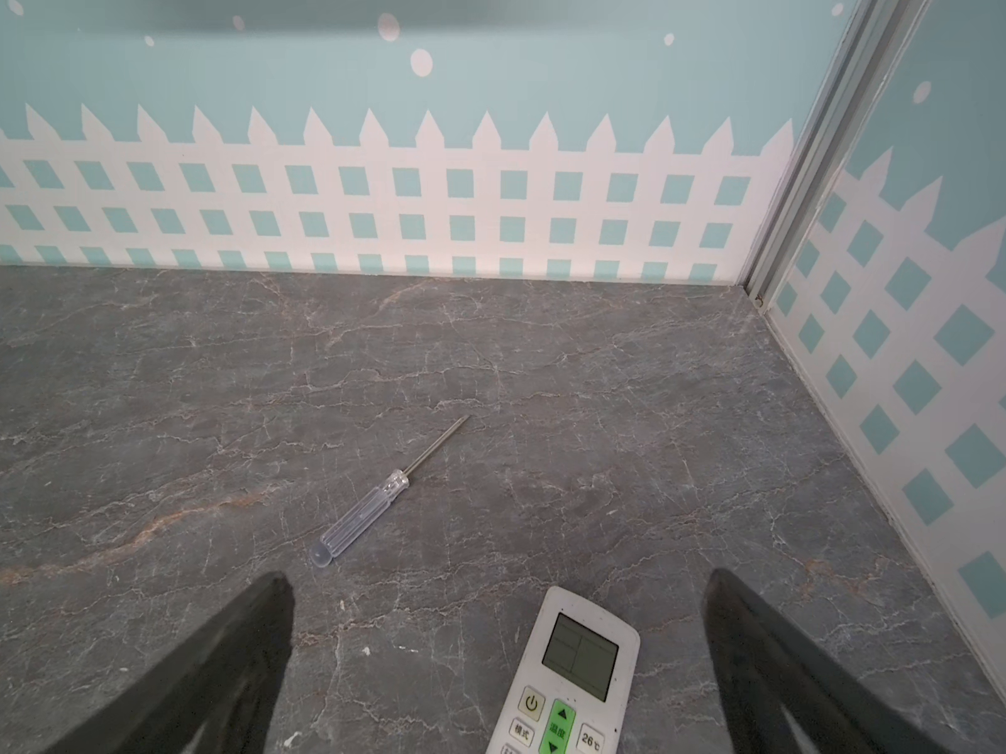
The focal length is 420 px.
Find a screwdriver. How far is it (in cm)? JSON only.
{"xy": [350, 527], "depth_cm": 28.0}
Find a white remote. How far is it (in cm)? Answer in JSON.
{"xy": [572, 682], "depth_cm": 21.8}
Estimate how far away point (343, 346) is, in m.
0.418
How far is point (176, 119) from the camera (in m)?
0.445
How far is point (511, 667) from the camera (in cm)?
23.7
